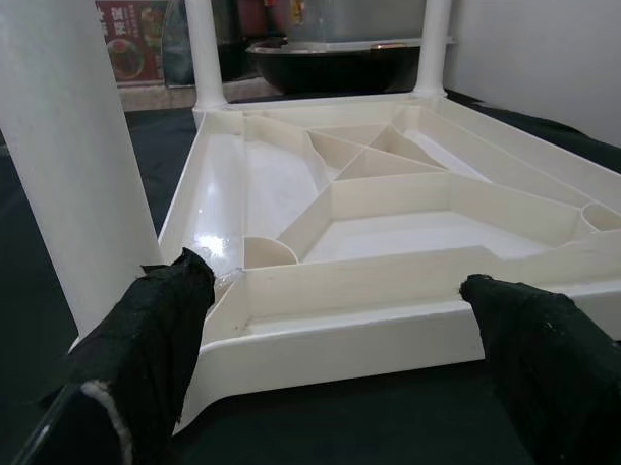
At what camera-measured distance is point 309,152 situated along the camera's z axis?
16.74 inches

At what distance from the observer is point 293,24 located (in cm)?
85.9

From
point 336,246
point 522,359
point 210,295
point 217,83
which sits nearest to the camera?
point 522,359

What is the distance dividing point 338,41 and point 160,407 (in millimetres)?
784

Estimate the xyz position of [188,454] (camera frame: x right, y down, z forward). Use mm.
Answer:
(-46, 85, 159)

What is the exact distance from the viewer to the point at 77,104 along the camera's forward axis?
0.387 ft

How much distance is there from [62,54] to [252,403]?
0.144 metres

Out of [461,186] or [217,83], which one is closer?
[461,186]

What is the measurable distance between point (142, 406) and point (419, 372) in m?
0.150

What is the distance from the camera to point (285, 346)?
0.556 ft

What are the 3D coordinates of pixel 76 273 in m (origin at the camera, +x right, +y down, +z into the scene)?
(-0.079, 0.014, 0.140)

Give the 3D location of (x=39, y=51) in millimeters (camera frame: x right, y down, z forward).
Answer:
(-71, -47, 109)

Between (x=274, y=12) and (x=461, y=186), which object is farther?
(x=274, y=12)

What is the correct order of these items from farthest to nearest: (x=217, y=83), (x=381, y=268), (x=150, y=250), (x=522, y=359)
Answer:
(x=217, y=83)
(x=381, y=268)
(x=150, y=250)
(x=522, y=359)

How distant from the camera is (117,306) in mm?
73

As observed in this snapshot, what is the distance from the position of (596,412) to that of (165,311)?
0.071m

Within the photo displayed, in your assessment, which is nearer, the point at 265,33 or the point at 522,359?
the point at 522,359

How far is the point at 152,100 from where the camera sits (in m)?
0.990

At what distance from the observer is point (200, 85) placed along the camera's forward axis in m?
0.567

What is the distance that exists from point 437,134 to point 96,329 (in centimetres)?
48.9

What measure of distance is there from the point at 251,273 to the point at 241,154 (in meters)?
0.283

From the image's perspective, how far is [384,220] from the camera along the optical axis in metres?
0.314

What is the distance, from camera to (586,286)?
0.654 feet
